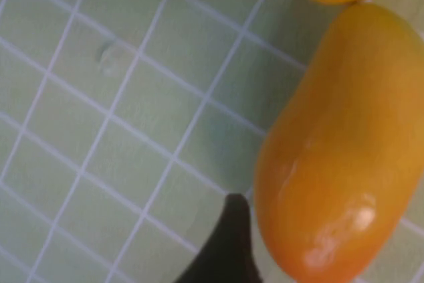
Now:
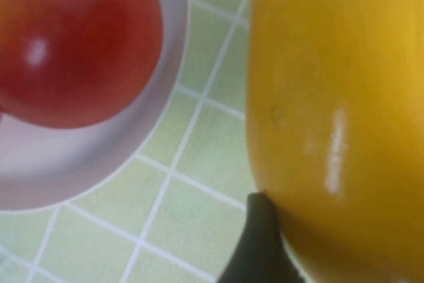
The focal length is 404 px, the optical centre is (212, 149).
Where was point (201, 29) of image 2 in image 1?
out of view
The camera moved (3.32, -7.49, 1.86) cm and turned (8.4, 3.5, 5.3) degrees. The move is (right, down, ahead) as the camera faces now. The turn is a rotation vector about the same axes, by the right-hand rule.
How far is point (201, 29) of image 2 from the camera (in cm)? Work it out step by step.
Same point in image 1: out of view, so can't triangulate
Depth ≈ 21.4 cm
